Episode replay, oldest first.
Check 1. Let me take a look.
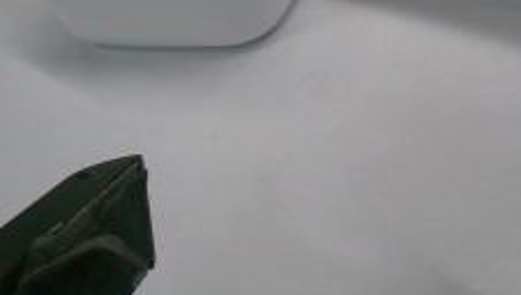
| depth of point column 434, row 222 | 15 centimeters. |
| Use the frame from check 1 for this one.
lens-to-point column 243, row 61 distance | 22 centimeters. |
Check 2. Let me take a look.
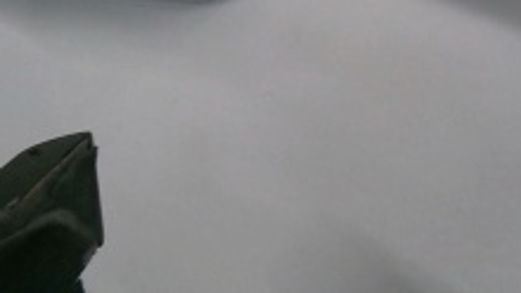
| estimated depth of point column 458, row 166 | 15 centimeters. |
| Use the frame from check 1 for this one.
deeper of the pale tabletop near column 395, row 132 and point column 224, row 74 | Point column 224, row 74. |
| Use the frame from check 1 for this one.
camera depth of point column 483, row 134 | 16 centimeters. |
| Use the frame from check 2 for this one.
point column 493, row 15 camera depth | 18 centimeters. |
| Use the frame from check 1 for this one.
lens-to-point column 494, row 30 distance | 19 centimeters. |
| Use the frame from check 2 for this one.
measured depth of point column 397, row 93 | 17 centimeters. |
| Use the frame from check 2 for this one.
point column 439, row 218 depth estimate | 15 centimeters. |
